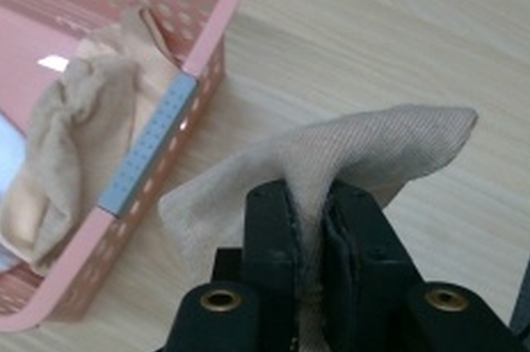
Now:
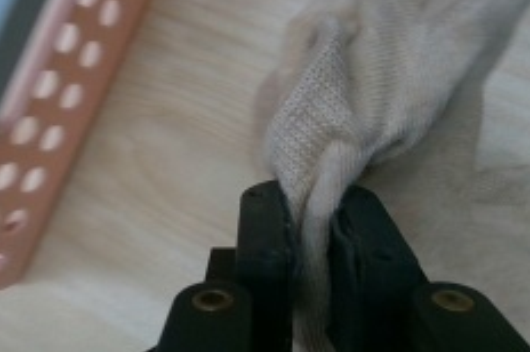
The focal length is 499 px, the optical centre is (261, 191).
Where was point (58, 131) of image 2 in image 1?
[124, 226]
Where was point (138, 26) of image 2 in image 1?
[168, 171]
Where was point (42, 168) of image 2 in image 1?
[113, 246]
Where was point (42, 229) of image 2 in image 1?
[99, 287]
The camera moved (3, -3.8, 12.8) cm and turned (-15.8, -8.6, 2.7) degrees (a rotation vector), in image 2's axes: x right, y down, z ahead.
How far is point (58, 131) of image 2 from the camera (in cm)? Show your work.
Match in image 1: (124, 226)
Lens distortion: small
With the camera's turn undone = (124, 226) rotated by (15.8, 8.6, -2.7) degrees = (199, 92)
Disparity in x = 199 - 58 = 141 px
Pixels from centre = 199 - 261 = -62 px
Depth = (focal length · move right - pixels from centre · move ahead) / disparity = (499 · 3 - (-62) · 12.8) / 141 = (1497 - (-793.6)) / 141 = 2290.6 / 141 = 16.2 cm
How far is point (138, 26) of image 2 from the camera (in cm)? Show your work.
Match in image 1: (168, 171)
Lens distortion: small
With the camera's turn undone = (168, 171) rotated by (15.8, 8.6, -2.7) degrees = (238, 32)
Disparity in x = 238 - 138 = 100 px
Pixels from centre = 238 - 261 = -23 px
Depth = (focal length · move right - pixels from centre · move ahead) / disparity = (499 · 3 - (-23) · 12.8) / 100 = (1497 - (-294.4)) / 100 = 1791.4 / 100 = 17.9 cm
